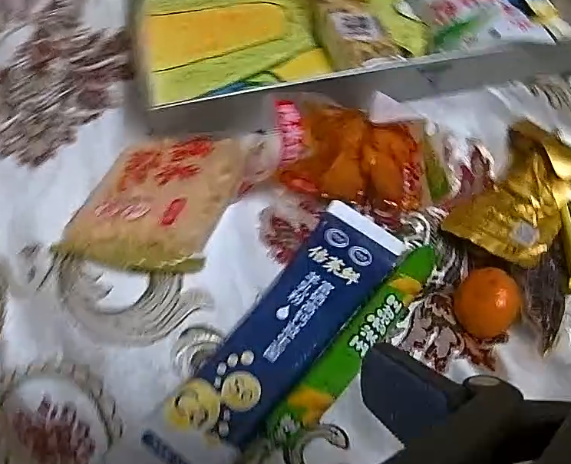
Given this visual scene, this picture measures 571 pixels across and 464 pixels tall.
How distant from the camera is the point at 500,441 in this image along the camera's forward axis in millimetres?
83

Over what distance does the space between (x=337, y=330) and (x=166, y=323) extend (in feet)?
0.26

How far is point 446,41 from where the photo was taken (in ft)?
1.24

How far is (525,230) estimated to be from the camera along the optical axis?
290 millimetres

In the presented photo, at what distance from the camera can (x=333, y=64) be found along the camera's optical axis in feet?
1.26

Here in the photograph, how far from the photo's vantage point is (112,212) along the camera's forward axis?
0.924 feet

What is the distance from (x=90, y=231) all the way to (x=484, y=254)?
8.19 inches

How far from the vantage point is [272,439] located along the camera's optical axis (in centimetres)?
22.6

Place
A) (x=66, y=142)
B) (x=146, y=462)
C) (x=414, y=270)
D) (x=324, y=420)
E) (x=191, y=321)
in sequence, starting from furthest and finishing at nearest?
(x=66, y=142)
(x=414, y=270)
(x=191, y=321)
(x=324, y=420)
(x=146, y=462)

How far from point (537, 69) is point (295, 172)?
0.679 ft

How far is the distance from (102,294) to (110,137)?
13.4 cm

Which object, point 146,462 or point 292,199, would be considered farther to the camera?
point 292,199

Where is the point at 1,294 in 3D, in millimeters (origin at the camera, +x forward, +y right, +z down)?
(266, -144, 33)

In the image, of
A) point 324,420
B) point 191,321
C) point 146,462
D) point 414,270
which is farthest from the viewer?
point 414,270

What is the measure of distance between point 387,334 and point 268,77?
209 mm

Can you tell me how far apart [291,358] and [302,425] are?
0.103 feet

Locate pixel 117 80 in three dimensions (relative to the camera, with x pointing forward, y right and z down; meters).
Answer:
(0.389, -0.120, -0.110)

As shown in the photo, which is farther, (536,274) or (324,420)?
(536,274)

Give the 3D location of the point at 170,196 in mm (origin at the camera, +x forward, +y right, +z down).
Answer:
(284, -58, -18)

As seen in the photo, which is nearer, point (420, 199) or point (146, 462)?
point (146, 462)

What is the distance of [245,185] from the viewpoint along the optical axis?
0.996 ft

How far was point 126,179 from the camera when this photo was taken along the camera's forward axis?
30.2 cm

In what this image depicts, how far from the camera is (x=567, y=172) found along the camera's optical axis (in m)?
0.30
